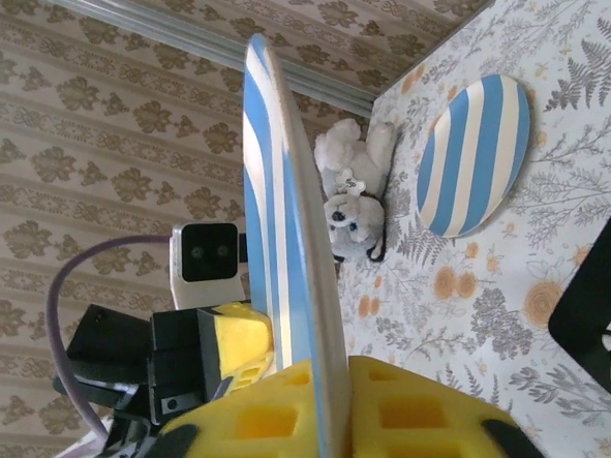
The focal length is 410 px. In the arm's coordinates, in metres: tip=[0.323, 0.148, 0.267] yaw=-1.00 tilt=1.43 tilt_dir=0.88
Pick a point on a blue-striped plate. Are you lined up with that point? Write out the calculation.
Blue-striped plate: at (474, 152)
Going straight down, the gripper lands: right of the image
Gap right in the image ≈ -0.106 m
Gap up in the image ≈ 0.364 m
Image right, in the arm's axes = (cos(yaw), sin(yaw)) = (cos(-1.00), sin(-1.00)) = (0.540, -0.841)
Image up, in the arm's axes = (-sin(yaw), cos(yaw)) = (0.841, 0.540)
Move = gap right · image right + gap up · image up = -0.106 · (0.540, -0.841) + 0.364 · (0.841, 0.540) = (0.249, 0.286) m
Target = tip + move = (0.323, 0.148) + (0.249, 0.286) = (0.572, 0.434) m
Distance to move = √(0.249² + 0.286²) = 0.379 m
Lined up (within 0.02 m)? 0.379 ≥ 0.02, so no
